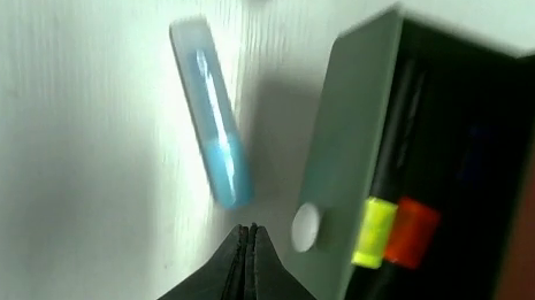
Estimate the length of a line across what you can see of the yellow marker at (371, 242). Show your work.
Physical size ≈ 3.4 cm
Endpoints: (366, 267), (382, 199)
Apparent size = √((382 - 366)² + (267 - 199)²) = 70 px
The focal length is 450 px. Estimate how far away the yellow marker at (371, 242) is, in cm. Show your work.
Depth = focal length · physical size / apparent size = 450 · 3.4 / 70 = 21.9 cm
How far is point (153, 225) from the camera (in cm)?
29.2
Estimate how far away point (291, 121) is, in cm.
30.5
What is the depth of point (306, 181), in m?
0.221
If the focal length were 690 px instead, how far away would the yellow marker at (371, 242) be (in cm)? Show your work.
Depth = focal length · physical size / apparent size = 690 · 3.4 / 70 = 33.5 cm
